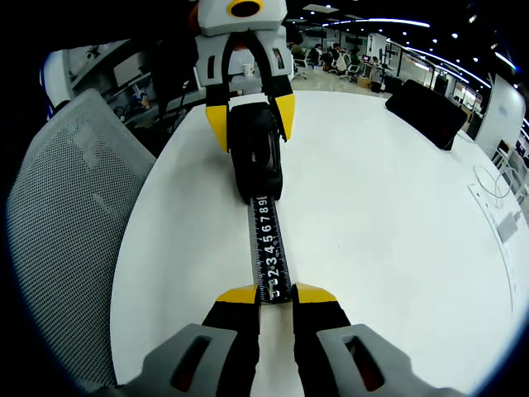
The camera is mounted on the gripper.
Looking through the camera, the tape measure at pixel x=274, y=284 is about 12 centimetres away.
